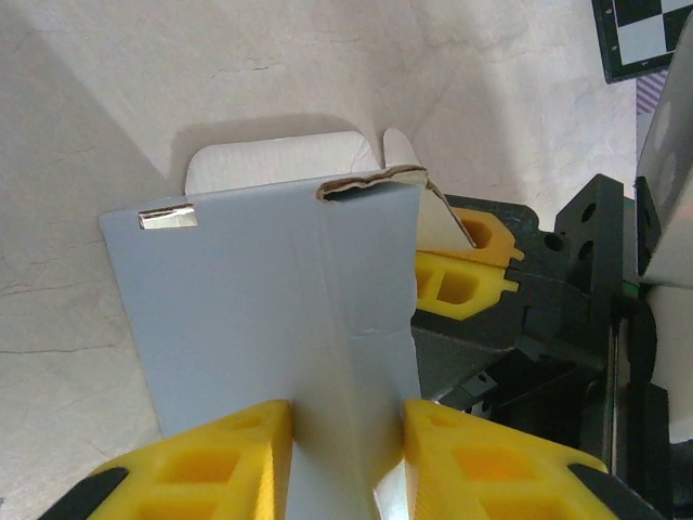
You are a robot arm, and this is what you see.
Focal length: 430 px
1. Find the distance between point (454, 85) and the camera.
30.8 centimetres.
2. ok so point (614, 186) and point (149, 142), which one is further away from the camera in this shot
Point (149, 142).
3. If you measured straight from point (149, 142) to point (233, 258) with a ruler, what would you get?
10.9 centimetres.
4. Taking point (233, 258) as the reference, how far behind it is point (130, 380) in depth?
8.0 centimetres.
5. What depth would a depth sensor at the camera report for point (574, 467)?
6.2 centimetres.
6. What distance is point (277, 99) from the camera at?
21.3 centimetres.
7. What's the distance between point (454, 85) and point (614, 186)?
20.4 centimetres.
